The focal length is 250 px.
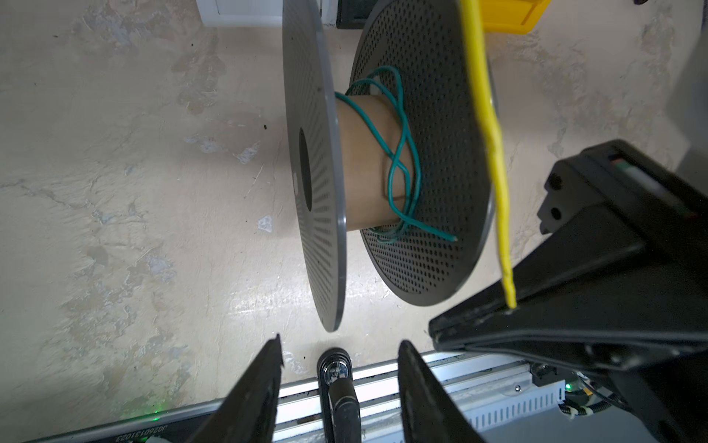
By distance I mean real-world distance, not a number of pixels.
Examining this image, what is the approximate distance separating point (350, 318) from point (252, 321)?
0.11 m

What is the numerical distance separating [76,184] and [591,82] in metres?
0.65

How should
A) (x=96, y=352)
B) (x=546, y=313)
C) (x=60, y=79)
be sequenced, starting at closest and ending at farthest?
1. (x=546, y=313)
2. (x=60, y=79)
3. (x=96, y=352)

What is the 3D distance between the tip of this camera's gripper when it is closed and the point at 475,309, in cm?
5.9

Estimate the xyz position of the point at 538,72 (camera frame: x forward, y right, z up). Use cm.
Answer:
(34.2, 27.6, 18.4)

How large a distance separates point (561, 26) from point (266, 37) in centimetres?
40.5

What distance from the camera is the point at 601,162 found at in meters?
0.10

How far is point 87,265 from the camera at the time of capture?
233 millimetres

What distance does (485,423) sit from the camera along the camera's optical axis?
0.36 metres

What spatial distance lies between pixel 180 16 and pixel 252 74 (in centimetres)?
7.8

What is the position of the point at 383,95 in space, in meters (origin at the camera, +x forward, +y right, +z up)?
(0.159, 0.028, 0.071)

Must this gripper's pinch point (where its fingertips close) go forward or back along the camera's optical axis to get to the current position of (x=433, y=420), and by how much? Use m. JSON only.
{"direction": "back", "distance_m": 0.035}

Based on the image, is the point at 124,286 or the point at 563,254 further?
the point at 124,286

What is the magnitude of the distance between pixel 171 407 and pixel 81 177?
0.761 feet

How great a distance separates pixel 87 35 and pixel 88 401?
32.2cm

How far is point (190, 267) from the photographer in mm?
254

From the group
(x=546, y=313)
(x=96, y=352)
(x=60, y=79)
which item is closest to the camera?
(x=546, y=313)

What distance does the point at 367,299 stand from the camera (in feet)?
1.00

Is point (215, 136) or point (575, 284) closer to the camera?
point (575, 284)

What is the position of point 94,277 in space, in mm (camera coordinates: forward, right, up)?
(235, -233, -57)

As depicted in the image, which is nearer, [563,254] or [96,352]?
[563,254]

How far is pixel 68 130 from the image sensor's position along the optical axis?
0.22 metres

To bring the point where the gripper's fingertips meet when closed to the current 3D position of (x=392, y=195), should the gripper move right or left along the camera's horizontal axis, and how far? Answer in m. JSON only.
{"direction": "right", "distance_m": 0.032}

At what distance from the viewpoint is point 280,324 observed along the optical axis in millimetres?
281

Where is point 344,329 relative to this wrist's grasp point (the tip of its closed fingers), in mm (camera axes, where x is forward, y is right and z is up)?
(206, 6, -80)

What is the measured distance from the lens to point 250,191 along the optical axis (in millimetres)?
263

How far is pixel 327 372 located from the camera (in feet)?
0.94
